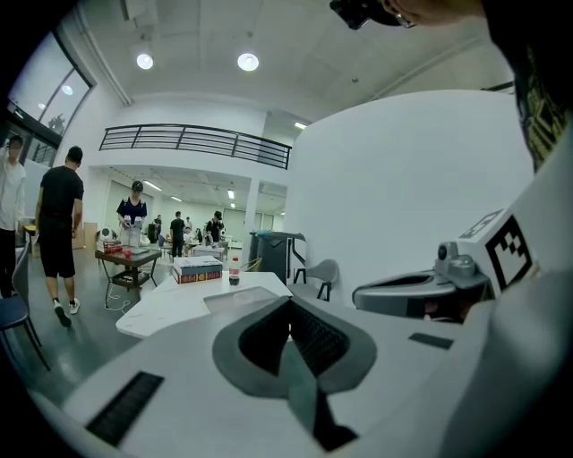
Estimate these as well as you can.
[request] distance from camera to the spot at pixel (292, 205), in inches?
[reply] 118.1 in.
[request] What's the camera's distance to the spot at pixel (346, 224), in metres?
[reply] 1.479 m.
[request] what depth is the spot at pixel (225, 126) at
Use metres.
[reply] 3.138 m.
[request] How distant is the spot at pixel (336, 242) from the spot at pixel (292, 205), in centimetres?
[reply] 165.0 cm.
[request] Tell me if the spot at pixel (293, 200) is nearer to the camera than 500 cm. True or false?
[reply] True.
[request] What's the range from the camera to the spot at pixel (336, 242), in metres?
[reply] 1.594 m.
